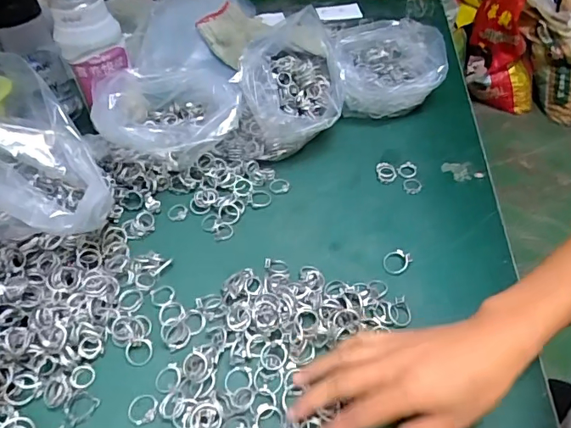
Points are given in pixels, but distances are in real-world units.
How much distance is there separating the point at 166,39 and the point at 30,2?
0.630 ft

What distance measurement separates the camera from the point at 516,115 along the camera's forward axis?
182.9 cm

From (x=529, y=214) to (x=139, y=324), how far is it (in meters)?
1.33

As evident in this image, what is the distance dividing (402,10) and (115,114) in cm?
56.7

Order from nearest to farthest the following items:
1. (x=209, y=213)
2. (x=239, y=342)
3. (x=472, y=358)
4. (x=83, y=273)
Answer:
(x=472, y=358) < (x=239, y=342) < (x=83, y=273) < (x=209, y=213)

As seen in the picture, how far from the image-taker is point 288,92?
0.54 meters

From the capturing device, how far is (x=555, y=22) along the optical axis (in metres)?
1.55

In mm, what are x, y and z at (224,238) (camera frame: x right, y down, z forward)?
(-58, 22, 482)

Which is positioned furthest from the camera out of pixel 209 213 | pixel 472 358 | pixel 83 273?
pixel 209 213

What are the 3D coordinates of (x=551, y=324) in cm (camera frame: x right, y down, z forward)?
(18.4, 7.5, 31.9)

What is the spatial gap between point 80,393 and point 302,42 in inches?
20.28

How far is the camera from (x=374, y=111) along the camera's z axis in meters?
0.59

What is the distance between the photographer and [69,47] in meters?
0.51

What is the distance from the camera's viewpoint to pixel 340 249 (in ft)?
1.52

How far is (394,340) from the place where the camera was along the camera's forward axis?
13.73 inches

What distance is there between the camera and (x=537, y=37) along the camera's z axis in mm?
1587

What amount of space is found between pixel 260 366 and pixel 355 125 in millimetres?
326

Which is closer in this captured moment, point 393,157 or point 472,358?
point 472,358

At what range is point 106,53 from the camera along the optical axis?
0.53 m

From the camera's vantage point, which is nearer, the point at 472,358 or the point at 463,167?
the point at 472,358

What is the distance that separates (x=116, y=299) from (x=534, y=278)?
1.150ft

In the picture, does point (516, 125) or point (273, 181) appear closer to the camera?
point (273, 181)

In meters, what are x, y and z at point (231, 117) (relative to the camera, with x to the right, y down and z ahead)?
(-0.057, -0.106, 0.512)
